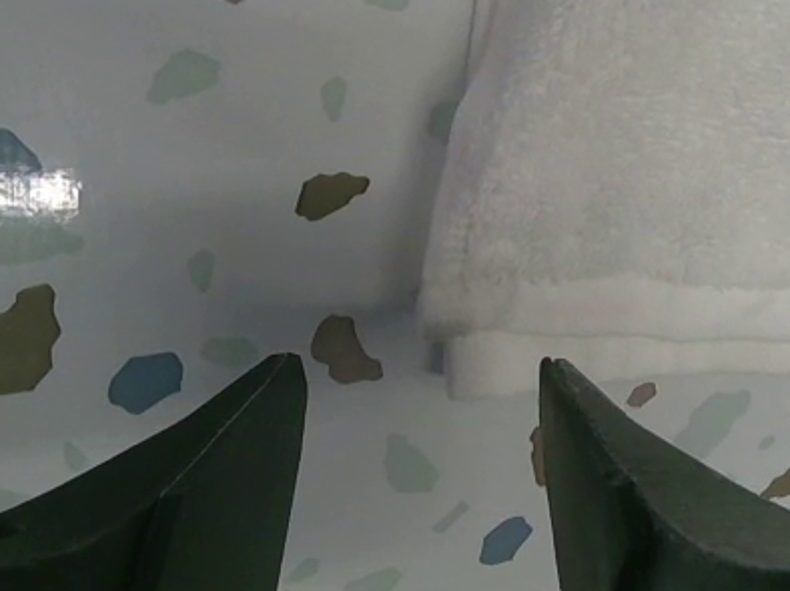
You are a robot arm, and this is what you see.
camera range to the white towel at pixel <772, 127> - 18 cm
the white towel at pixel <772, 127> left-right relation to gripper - Right
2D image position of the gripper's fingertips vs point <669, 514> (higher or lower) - Higher
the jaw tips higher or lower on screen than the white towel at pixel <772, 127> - Lower
